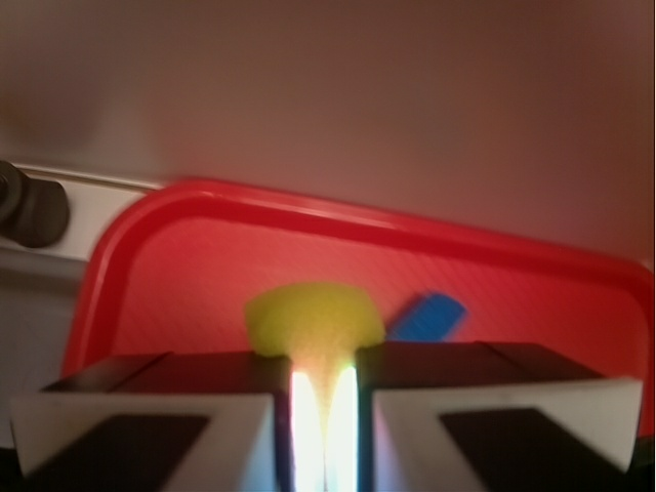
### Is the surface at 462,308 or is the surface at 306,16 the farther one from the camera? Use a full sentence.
Of the surface at 462,308 and the surface at 306,16, the more remote from the camera is the surface at 462,308.

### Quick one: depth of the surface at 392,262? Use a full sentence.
From the viewpoint of this photo, the surface at 392,262 is 21.6 centimetres away.

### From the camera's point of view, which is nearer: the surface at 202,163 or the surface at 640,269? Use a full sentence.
Looking at the surface at 202,163 and the surface at 640,269, the camera sits closer to the surface at 202,163.

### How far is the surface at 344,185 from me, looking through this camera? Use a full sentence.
In this image, the depth of the surface at 344,185 is roughly 20.3 centimetres.

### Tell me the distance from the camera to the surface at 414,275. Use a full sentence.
The surface at 414,275 appears at a camera distance of 21.7 centimetres.

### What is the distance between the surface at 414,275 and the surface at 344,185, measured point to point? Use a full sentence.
The surface at 414,275 and the surface at 344,185 sit about 7.3 centimetres from each other.

